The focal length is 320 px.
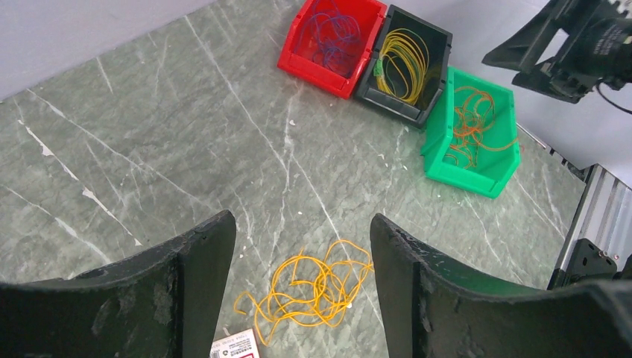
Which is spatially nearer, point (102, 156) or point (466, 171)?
point (102, 156)

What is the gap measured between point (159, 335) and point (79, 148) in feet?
1.340

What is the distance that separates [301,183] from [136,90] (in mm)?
261

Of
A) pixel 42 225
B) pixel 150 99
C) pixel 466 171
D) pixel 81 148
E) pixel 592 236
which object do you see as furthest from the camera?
pixel 592 236

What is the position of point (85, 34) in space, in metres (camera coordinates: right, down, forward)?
(-0.300, -0.191, 0.415)

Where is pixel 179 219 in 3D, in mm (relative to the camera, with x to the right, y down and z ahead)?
(-164, 46, 387)

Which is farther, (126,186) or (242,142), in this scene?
(242,142)

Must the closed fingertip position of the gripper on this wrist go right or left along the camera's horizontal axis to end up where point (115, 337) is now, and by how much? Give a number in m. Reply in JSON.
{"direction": "left", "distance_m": 0.032}

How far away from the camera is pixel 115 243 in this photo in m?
0.358

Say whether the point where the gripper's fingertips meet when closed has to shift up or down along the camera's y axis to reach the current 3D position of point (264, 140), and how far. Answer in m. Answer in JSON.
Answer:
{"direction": "up", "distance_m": 0.075}

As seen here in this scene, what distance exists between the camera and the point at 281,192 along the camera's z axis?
1.427 feet

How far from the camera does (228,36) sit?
1.711 ft

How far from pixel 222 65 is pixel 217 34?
63 millimetres

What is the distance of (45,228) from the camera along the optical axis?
34.6 centimetres

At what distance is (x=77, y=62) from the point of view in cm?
43.0

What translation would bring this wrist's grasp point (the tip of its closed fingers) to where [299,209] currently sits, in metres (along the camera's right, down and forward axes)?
(-0.015, 0.021, 0.282)

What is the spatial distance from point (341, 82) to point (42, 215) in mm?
411

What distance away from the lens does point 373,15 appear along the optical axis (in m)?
0.539

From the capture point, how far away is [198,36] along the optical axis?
0.506 m

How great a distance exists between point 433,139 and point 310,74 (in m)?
0.213

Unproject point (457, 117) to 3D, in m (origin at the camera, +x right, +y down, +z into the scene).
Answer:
(0.244, -0.109, 0.547)

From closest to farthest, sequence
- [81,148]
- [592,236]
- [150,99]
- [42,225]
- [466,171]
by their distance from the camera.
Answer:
1. [42,225]
2. [81,148]
3. [150,99]
4. [466,171]
5. [592,236]

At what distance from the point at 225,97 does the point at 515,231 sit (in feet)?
1.633

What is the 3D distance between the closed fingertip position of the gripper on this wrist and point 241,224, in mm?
270

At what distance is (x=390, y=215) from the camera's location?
463 millimetres

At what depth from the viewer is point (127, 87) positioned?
1.440 feet

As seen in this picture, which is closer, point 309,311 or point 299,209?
point 309,311
